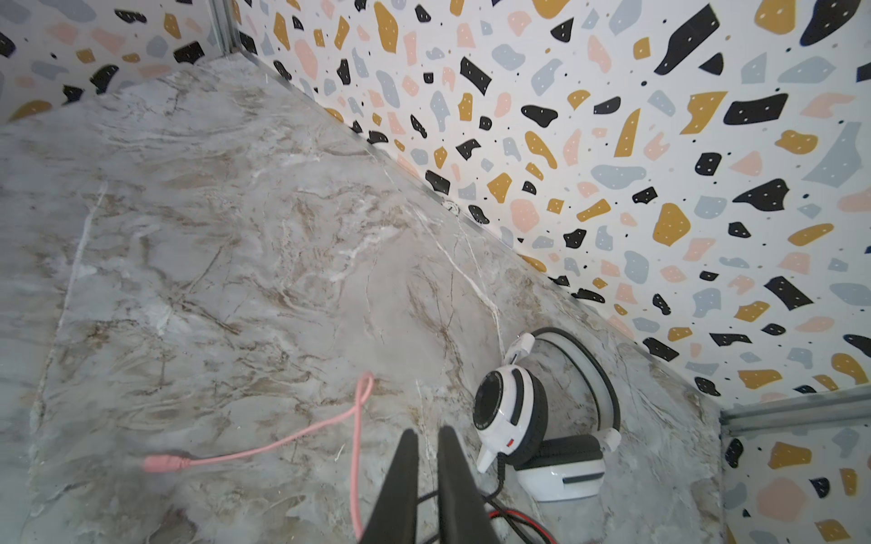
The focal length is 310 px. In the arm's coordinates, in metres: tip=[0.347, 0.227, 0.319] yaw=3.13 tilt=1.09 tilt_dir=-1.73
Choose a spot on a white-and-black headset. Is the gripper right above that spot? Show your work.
White-and-black headset: at (518, 414)
Going straight down, the gripper lands at: (353, 478)
Gap right in the picture: about 0.159 m
Gap up in the picture: about 0.051 m
Picture right, in the arm's axes = (cos(yaw), sin(yaw)) = (cos(3.13), sin(3.13)) = (-1.000, 0.012)
Picture up, in the arm's axes = (-sin(yaw), cos(yaw)) = (-0.012, -1.000)
Move = gap right * picture right + gap up * picture up = 0.159 * (-1.000, 0.012) + 0.051 * (-0.012, -1.000) = (-0.160, -0.049) m
Goal = tip + move = (0.347, 0.227) + (-0.160, -0.049) = (0.187, 0.178) m
Distance to move = sqrt((-0.160)^2 + (-0.049)^2) = 0.167 m
Lined up (within 0.02 m)? 0.167 >= 0.02, so no
